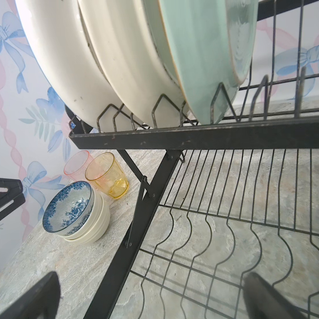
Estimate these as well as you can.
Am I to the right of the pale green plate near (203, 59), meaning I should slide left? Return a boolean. false
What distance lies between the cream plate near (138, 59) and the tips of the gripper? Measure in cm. 13.4 centimetres
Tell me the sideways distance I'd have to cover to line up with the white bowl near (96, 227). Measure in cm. left 10.6 centimetres
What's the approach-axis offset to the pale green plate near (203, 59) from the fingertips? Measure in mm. 66 millimetres
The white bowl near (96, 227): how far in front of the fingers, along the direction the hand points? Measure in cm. 24.2 centimetres
